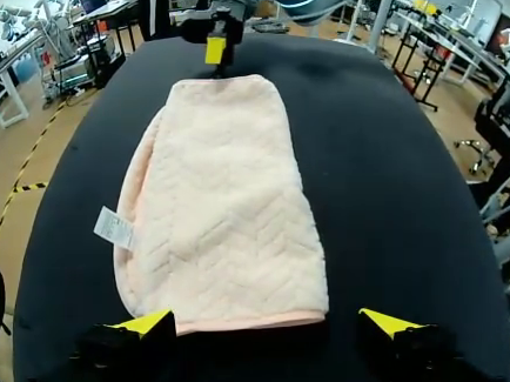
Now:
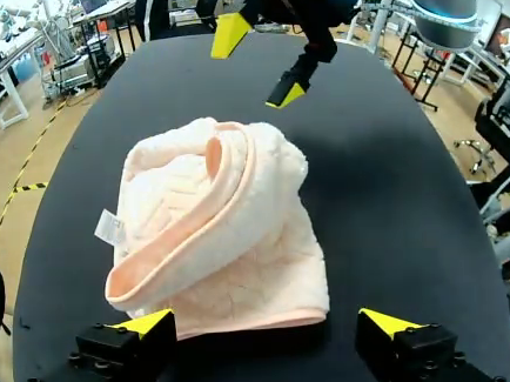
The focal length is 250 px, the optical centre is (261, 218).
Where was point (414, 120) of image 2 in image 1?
[413, 120]
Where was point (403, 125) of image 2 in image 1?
[402, 125]
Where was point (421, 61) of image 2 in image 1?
[421, 61]
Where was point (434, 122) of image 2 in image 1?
[434, 123]
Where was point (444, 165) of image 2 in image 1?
[444, 165]
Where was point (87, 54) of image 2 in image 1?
[87, 54]
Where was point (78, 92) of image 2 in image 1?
[78, 92]
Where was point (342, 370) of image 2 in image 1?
[341, 370]
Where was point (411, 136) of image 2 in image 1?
[411, 137]
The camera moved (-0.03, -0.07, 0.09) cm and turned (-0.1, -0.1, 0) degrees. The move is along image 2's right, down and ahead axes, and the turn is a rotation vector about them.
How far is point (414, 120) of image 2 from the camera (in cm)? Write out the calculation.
Same point in image 1: (413, 120)
Lens distortion: too large to triangulate
Depth by eye ≈ 39.3 cm
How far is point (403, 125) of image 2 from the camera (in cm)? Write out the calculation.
Same point in image 1: (402, 125)
Lens distortion: too large to triangulate
Depth by eye ≈ 37.8 cm
